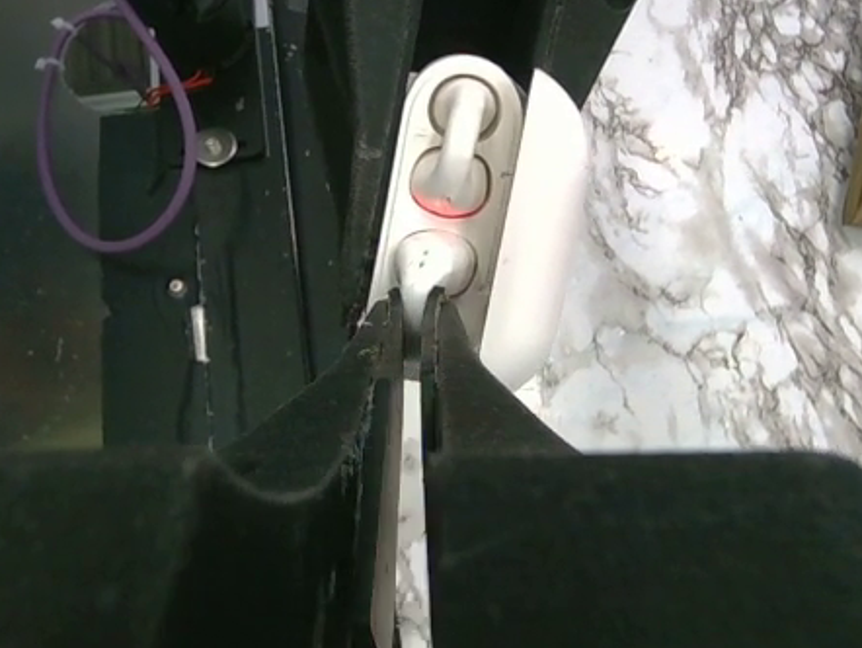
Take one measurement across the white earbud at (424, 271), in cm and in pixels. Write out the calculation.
Physical size: about 1.6 cm
Edge pixels: (401, 291), (464, 239)
Size in the image = sqrt((464 - 401)^2 + (291 - 239)^2) = 82 px
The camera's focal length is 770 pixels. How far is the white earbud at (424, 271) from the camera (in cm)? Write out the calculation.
Distance from the camera = focal length * physical size / size in the image = 770 * 1.6 / 82 = 15.0 cm
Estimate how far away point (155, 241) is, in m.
0.501
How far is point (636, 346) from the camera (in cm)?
49.1
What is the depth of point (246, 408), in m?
0.464
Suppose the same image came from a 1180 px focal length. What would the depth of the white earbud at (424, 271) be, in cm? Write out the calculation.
Distance from the camera = focal length * physical size / size in the image = 1180 * 1.6 / 82 = 23.0 cm
